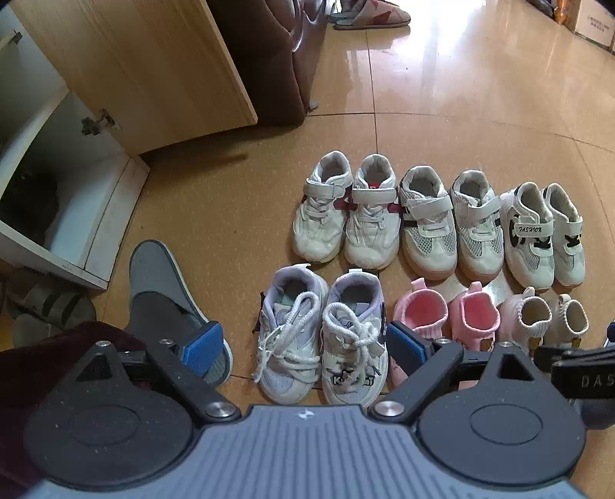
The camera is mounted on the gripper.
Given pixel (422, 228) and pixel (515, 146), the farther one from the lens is pixel (515, 146).
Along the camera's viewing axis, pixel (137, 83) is 335 millimetres out.
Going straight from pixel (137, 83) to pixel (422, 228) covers 471 millimetres.
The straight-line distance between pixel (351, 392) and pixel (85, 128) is 627 millimetres.
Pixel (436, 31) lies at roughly 633 millimetres from the camera.
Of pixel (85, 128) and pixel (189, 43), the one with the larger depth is pixel (85, 128).
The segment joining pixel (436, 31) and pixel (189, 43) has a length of 794 millimetres.
